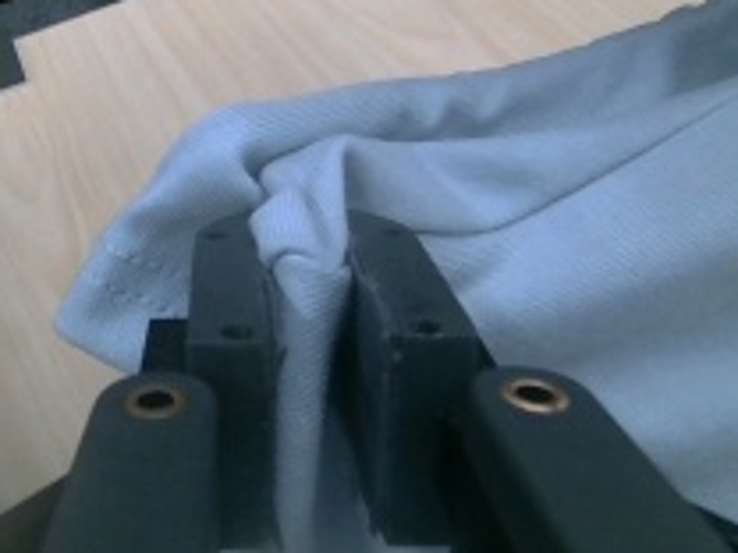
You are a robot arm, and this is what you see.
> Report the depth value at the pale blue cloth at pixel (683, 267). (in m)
The depth is 0.123 meters.
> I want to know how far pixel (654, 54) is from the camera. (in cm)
Close to 17.0 centimeters.
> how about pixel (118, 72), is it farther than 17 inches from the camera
no
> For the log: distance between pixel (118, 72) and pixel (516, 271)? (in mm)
Around 256 millimeters, point to point.
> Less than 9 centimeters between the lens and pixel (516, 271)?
no
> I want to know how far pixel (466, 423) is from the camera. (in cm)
Approximately 7.5 centimeters.
